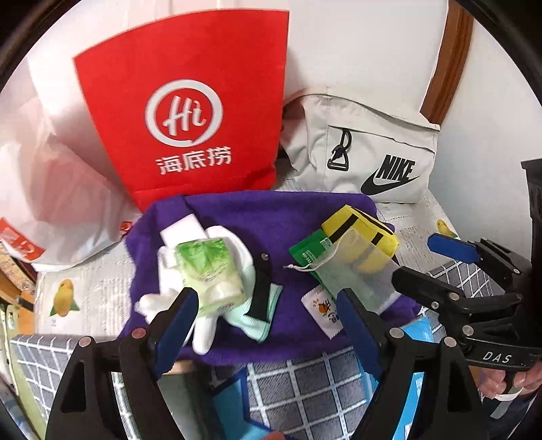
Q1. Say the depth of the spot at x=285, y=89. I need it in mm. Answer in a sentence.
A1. The spot at x=285, y=89 appears at a camera distance of 298 mm.

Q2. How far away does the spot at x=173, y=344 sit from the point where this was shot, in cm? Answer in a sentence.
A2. The z-distance from the camera to the spot at x=173, y=344 is 7.5 cm.

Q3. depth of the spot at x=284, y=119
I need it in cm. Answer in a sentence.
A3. From the viewpoint of this photo, the spot at x=284, y=119 is 30.3 cm away.

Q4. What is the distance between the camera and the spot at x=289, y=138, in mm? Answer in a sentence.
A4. From the lens, the spot at x=289, y=138 is about 291 mm away.

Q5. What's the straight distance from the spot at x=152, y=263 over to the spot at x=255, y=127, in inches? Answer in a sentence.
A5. The Euclidean distance from the spot at x=152, y=263 to the spot at x=255, y=127 measures 8.1 in.

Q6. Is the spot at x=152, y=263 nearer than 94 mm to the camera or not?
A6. no

